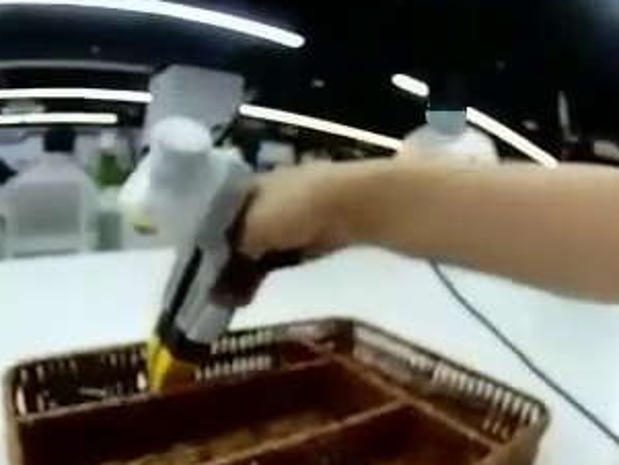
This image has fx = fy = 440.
Of the surface at (15, 330) and the surface at (266, 147), the shallower in depth is the surface at (15, 330).
The surface at (266, 147) and the surface at (89, 307) are 3.7 m apart.
The camera's distance to the surface at (89, 307) comes out to 0.6 m.
The surface at (338, 116) is farther from the camera than the surface at (558, 424) by 4.0 m.
Straight-line distance, the surface at (15, 330) to the surface at (284, 112): 4.0 m.
